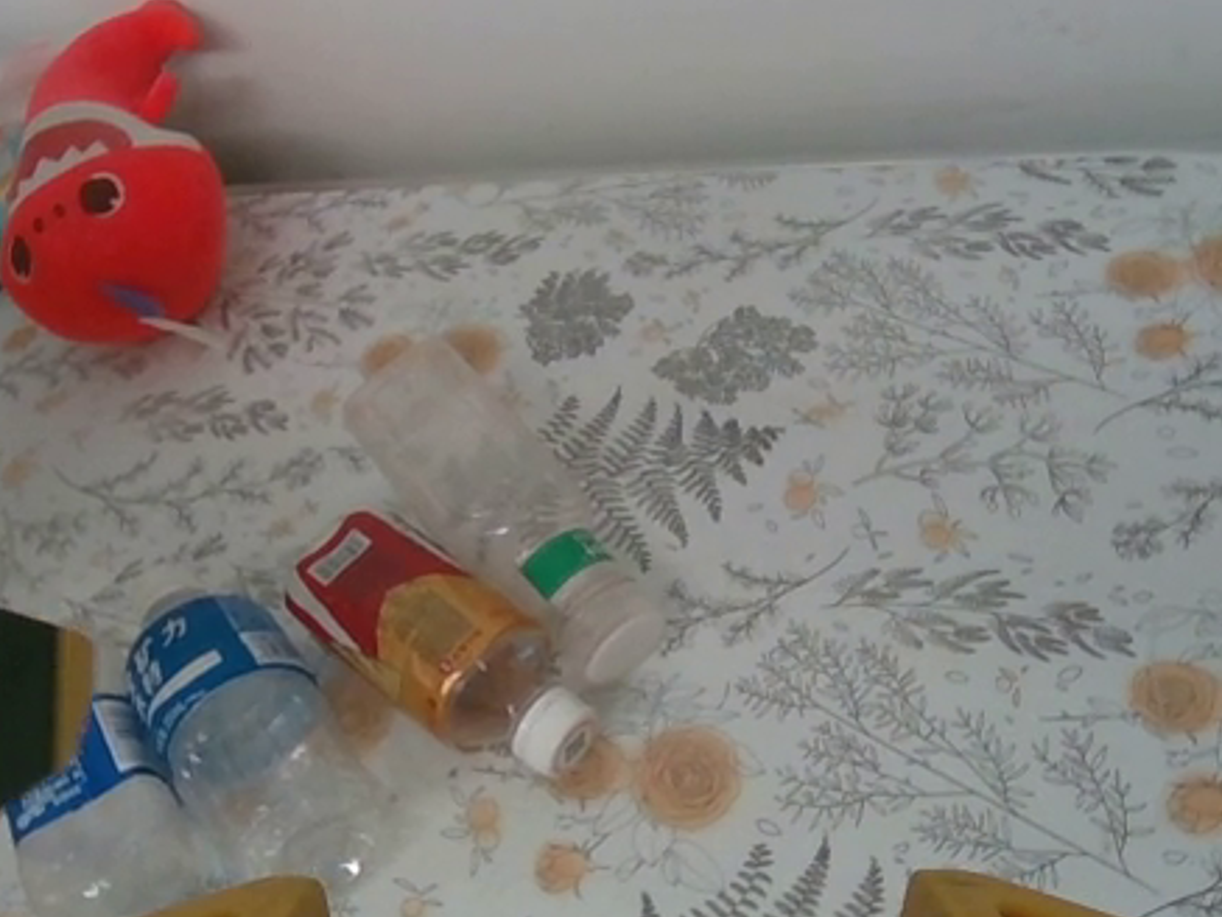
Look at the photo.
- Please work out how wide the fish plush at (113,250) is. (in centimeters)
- 10.1 centimeters.
